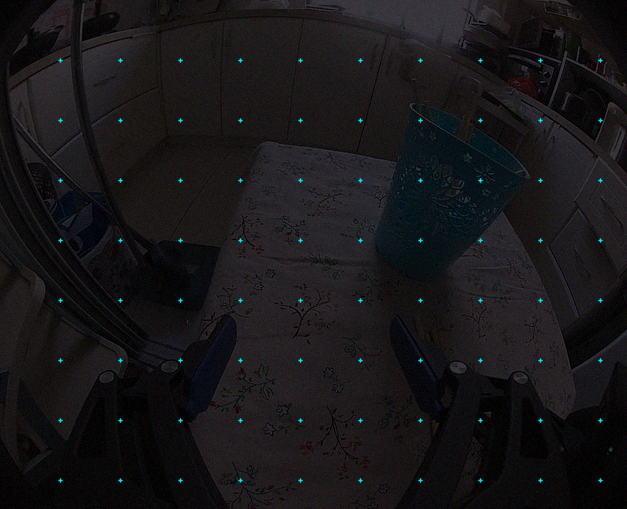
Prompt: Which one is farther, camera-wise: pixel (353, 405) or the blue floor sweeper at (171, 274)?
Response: the blue floor sweeper at (171, 274)

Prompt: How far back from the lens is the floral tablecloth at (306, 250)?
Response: 9.9 in

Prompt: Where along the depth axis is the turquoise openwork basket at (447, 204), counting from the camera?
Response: 6.7 in

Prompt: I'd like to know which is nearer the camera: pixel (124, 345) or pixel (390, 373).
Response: pixel (390, 373)

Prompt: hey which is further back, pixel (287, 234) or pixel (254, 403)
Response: pixel (287, 234)

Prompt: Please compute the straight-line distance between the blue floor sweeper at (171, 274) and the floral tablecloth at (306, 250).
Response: 19.2 in

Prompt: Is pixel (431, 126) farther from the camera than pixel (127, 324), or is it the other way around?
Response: pixel (127, 324)

